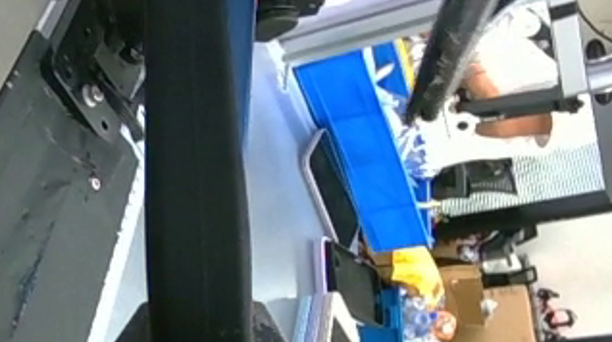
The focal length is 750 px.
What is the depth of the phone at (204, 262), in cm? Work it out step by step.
Actual span ≈ 1.2 cm
Edges: (147, 262), (251, 263)
Span in pixels = √((251 − 147)² + (263 − 262)²) = 104 px
Depth = focal length × actual span / span in pixels = 750 × 1.2 / 104 = 8.7 cm
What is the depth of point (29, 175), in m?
0.389
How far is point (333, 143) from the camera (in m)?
0.931
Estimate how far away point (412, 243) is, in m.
1.041
